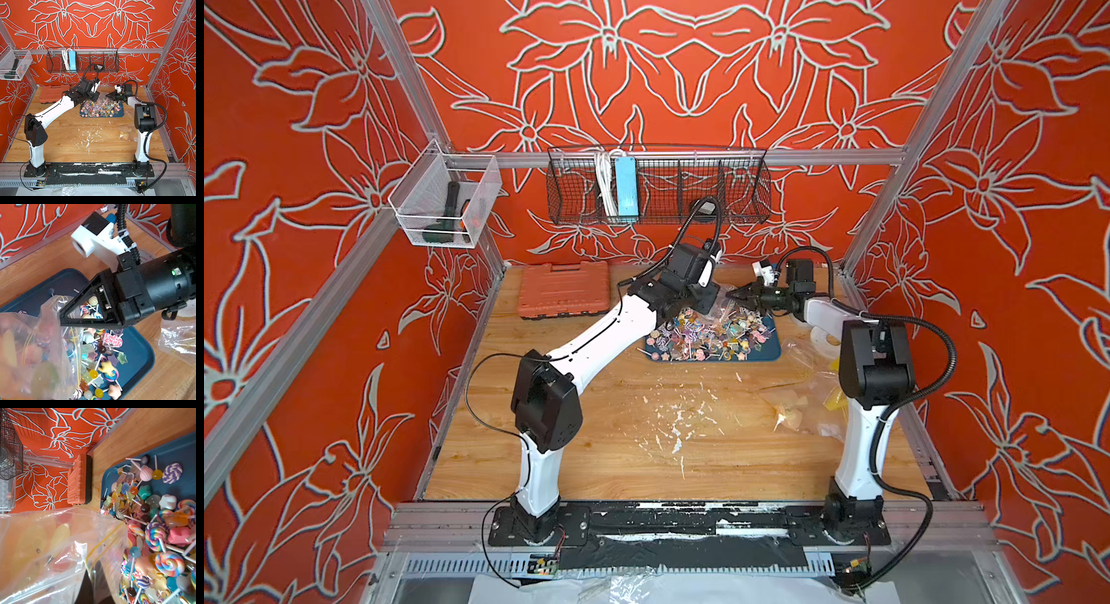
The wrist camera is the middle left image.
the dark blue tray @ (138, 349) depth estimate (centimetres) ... 39
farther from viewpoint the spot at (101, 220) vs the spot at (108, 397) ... spot at (108, 397)
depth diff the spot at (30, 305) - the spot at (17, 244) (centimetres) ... -7
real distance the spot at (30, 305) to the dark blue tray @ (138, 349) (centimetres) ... 24
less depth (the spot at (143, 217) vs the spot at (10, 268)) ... spot at (10, 268)
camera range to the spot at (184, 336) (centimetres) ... 35
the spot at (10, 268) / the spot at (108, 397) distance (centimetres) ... 34
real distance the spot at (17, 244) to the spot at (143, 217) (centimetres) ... 42
